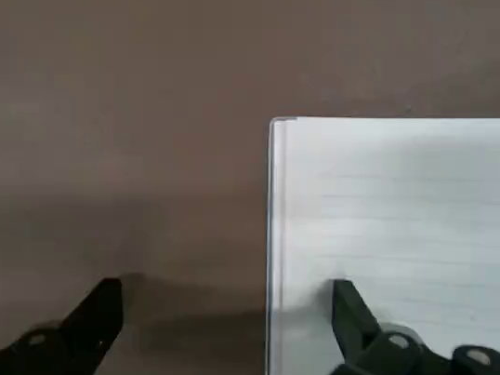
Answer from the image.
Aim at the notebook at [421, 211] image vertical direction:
Up
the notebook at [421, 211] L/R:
Right
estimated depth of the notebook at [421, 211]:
14.5 centimetres
